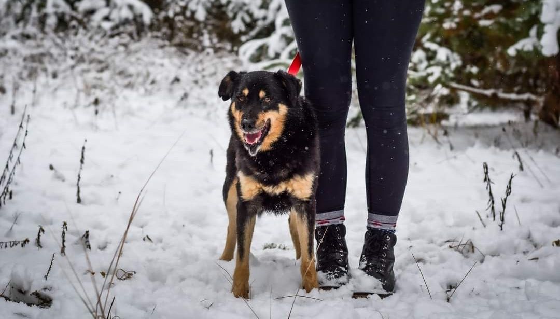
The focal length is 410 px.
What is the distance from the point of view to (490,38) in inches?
214

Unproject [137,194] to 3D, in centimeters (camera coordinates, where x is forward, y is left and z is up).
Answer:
(409, 141, -34)

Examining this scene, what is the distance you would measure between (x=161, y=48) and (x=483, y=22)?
7755 millimetres

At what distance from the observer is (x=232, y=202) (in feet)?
10.1

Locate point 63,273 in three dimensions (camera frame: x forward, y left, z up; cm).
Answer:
(224, 118, -62)

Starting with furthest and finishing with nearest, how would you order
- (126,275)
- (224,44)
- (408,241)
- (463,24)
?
1. (224,44)
2. (463,24)
3. (408,241)
4. (126,275)

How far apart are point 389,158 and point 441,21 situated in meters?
3.92

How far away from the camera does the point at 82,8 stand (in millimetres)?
10016

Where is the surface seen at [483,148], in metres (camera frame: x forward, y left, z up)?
(5.72, -2.82, 0.16)

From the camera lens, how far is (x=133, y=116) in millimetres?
6945

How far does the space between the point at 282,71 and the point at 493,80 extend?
432cm

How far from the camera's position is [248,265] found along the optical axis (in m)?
2.49

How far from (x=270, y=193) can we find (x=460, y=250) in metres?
1.48

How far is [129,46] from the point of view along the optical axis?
33.6 feet

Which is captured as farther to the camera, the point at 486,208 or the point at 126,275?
the point at 486,208

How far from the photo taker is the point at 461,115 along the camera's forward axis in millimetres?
7023

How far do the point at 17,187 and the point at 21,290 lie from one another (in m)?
2.00

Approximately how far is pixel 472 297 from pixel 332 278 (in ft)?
2.50

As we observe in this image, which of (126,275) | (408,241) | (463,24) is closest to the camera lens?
(126,275)

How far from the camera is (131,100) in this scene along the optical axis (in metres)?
7.88

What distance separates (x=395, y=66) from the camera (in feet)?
7.78

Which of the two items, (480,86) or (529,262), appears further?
(480,86)

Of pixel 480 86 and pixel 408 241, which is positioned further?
pixel 480 86
